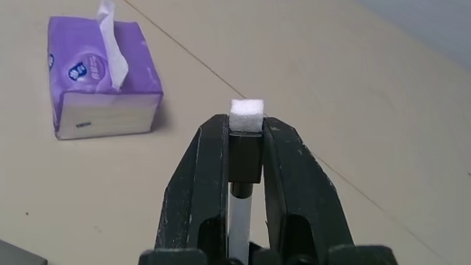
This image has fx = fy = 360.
Input: Compare the depth of the tissue box near (x=104, y=82) and the pen near (x=244, y=154); which is closer to the camera?
Output: The pen.
Input: What width must the gripper clear to close on the tissue box near (x=104, y=82)?
Output: 10.1 cm.
